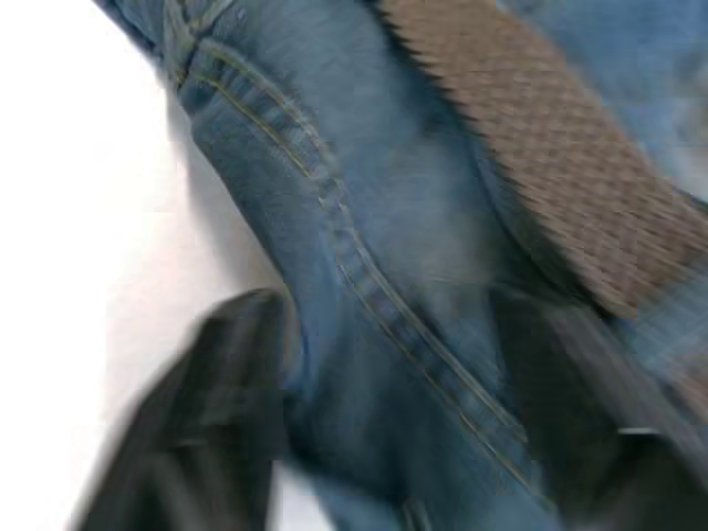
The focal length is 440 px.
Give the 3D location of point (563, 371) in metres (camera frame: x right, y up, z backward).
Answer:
(0.034, -0.017, -0.068)

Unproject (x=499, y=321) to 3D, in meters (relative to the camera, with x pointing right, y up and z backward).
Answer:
(0.033, -0.014, -0.097)

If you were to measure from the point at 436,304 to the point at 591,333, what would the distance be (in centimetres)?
4.1

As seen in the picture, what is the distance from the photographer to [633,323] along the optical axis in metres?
0.083

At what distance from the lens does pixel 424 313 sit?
0.107 meters

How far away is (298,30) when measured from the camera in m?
0.117

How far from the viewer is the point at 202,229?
12.4cm

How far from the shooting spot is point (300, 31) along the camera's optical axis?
11.7 centimetres

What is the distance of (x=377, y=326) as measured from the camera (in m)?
0.112

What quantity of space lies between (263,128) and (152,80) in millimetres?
45

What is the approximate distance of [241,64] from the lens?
0.410ft

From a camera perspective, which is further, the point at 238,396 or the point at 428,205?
the point at 428,205

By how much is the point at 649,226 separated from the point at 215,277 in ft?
0.346

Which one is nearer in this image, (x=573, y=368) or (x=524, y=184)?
(x=573, y=368)

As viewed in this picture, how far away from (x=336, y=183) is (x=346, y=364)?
49 mm

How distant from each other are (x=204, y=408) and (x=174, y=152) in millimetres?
93

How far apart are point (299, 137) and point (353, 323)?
0.052 meters

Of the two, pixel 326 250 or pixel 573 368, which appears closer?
pixel 573 368

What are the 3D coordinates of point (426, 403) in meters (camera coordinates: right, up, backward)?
(0.019, -0.035, -0.107)

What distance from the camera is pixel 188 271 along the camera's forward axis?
121 mm

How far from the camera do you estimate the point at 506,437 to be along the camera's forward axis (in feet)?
0.315
